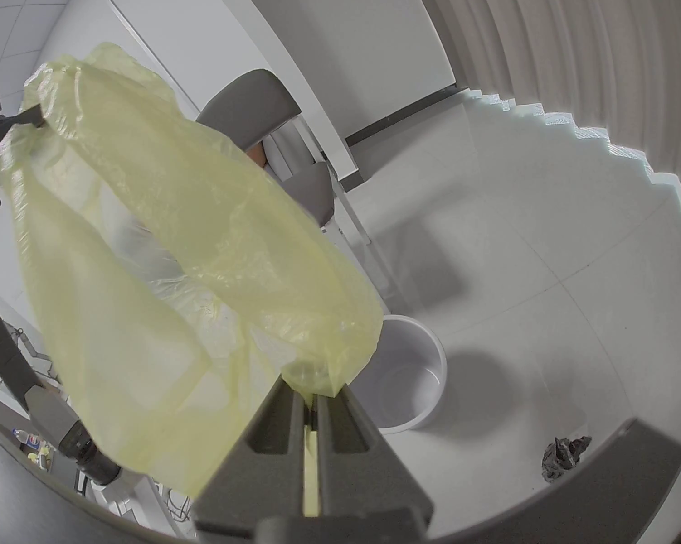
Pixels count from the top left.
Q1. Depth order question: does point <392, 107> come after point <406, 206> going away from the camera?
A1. Yes

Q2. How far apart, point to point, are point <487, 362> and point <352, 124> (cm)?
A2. Around 188.0 centimeters

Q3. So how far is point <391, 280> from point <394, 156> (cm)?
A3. Around 95.7 centimeters

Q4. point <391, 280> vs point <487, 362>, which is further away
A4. Point <391, 280>

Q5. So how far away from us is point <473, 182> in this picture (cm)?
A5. Around 93.4 centimeters

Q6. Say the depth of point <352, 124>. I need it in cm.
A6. Around 172.7 centimeters

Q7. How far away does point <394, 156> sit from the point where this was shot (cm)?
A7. Around 140.1 centimeters

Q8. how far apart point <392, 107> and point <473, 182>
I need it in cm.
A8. Around 119.6 centimeters

